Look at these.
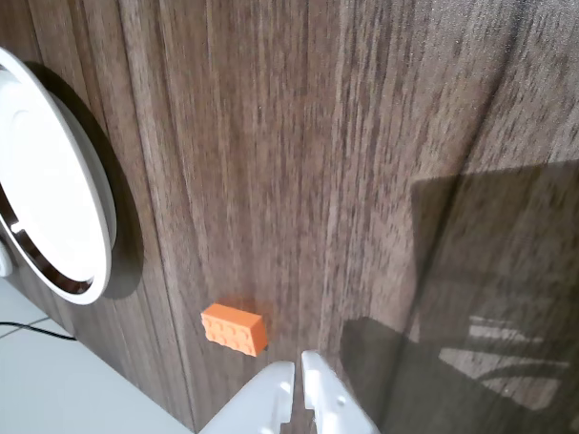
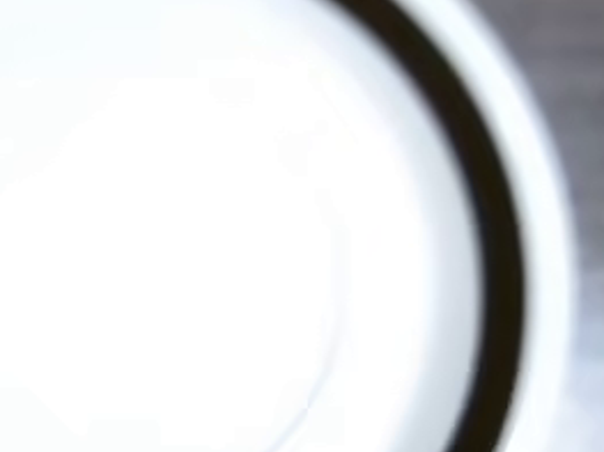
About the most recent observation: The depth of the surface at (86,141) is 0.174m.
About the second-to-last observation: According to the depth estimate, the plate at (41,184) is 0.243m from the camera.
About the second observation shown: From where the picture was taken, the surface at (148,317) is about 0.164m away.
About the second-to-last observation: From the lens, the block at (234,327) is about 0.164m away.
